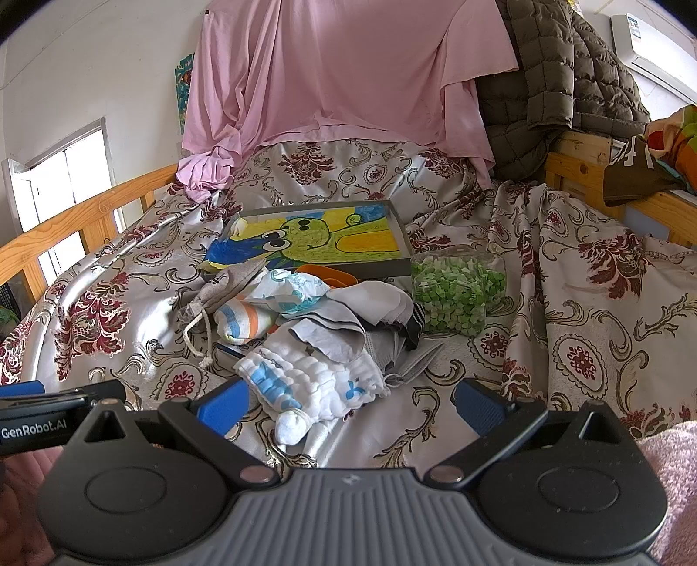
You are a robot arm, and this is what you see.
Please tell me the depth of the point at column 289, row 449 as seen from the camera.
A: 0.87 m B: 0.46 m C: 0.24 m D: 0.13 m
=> C
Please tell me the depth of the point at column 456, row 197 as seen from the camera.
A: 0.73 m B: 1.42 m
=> A
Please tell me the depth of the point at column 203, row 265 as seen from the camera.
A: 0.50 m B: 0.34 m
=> A
